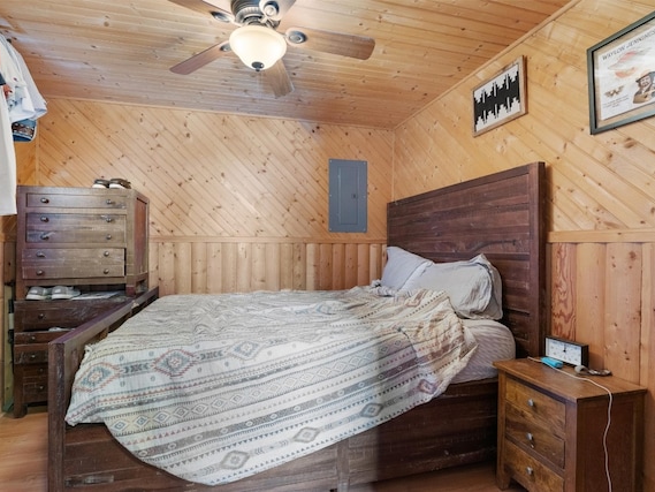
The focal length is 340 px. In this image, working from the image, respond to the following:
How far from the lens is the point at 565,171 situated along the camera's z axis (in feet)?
6.10

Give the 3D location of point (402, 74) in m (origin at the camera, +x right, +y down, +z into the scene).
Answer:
(0.55, -1.27, 2.53)

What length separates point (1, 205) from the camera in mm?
1525

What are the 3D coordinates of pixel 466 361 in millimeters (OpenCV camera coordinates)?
(689, 573, 1711)

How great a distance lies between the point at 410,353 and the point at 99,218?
2.24 m

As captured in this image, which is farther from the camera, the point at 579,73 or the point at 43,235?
the point at 43,235

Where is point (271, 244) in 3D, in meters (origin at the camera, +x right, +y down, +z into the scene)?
(-0.56, -0.01, 3.32)

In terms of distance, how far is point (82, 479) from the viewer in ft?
4.14

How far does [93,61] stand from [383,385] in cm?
276

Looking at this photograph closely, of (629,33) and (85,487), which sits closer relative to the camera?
(85,487)

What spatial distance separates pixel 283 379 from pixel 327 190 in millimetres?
2348

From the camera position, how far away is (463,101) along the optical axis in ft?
8.71

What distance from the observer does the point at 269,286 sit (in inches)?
131

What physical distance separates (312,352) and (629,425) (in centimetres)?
132

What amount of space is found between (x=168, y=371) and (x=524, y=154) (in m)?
2.26

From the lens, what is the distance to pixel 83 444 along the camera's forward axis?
126cm

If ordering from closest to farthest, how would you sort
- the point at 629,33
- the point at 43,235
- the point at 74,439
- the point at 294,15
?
1. the point at 74,439
2. the point at 629,33
3. the point at 294,15
4. the point at 43,235

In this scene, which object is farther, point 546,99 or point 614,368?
point 546,99

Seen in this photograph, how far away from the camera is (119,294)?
2.45 metres

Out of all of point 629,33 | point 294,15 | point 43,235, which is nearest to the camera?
point 629,33

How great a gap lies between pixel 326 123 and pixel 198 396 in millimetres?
2876

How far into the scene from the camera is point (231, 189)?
322 cm

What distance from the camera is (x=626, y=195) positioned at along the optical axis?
1585 mm
